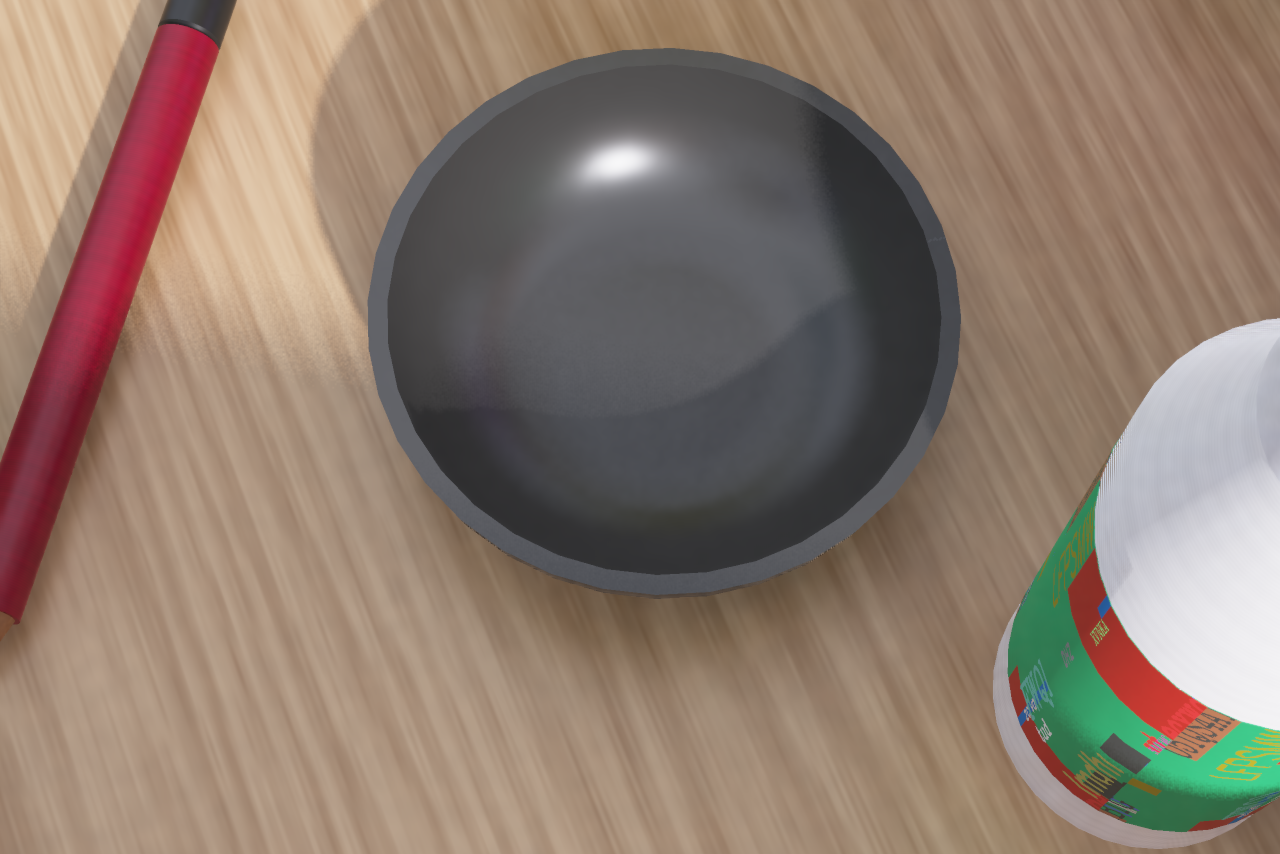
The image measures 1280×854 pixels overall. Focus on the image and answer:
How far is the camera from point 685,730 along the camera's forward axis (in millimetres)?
343

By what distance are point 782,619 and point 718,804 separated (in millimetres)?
31

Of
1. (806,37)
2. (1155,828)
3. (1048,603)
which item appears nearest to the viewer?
(1048,603)

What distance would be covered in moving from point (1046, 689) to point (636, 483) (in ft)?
0.25

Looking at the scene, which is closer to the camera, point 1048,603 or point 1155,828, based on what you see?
point 1048,603

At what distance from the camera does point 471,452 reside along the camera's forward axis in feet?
1.14

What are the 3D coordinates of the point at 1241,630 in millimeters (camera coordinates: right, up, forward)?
(66, -22, 245)

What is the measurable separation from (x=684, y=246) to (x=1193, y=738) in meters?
0.13

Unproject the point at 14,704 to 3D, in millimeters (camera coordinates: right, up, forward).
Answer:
(-96, -43, 343)

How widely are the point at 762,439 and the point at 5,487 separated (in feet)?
0.39

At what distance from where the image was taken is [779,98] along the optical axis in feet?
1.16

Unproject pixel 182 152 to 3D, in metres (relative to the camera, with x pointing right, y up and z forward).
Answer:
(-0.076, 0.046, 0.370)

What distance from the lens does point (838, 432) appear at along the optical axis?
1.155 ft

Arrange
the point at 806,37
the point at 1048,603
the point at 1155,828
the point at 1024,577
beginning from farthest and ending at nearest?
the point at 806,37 > the point at 1024,577 > the point at 1155,828 > the point at 1048,603

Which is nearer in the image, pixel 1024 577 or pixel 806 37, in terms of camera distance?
pixel 1024 577

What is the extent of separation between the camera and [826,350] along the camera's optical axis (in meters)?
0.36

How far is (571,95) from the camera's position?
356 mm

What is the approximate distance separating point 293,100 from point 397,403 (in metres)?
0.07

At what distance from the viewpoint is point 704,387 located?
1.174 feet

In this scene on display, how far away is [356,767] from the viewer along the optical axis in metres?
0.34

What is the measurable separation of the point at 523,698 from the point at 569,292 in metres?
0.07

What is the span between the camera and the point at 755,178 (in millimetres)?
364

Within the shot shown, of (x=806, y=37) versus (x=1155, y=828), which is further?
(x=806, y=37)
